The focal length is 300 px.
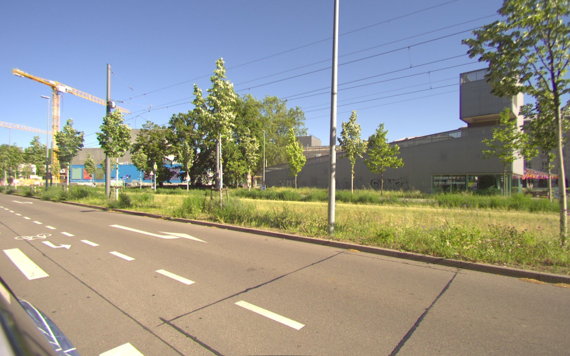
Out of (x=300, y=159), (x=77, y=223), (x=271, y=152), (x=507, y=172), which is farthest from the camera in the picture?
(x=271, y=152)

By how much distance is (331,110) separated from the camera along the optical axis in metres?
7.30

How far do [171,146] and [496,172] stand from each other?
60818 mm

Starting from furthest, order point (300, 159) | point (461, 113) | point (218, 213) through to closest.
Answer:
point (300, 159)
point (461, 113)
point (218, 213)

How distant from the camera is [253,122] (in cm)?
5289

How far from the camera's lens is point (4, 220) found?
1183cm

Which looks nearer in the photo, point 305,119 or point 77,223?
point 77,223

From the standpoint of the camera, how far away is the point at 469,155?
31.9 m

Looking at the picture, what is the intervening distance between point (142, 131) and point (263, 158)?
26755 millimetres

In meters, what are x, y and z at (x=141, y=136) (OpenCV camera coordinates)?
(-29.75, -8.35, 63.41)

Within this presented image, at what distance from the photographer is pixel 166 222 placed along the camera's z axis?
1036 cm

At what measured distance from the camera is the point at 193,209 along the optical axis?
1180 cm

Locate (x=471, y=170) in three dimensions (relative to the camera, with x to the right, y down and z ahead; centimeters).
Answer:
(2046, -64, 3172)

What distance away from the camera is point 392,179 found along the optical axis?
37.8 meters

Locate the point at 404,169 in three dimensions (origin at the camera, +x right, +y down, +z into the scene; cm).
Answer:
(1540, -87, 3674)

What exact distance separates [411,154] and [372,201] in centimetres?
2247

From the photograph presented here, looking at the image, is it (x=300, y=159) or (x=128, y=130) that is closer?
(x=128, y=130)

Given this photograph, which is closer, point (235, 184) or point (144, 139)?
point (235, 184)

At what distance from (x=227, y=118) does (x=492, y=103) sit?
31.0 metres

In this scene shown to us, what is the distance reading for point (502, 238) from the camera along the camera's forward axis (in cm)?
581

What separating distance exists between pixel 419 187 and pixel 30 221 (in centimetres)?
3564

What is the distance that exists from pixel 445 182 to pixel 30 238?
118ft

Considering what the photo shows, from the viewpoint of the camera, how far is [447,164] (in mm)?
33419
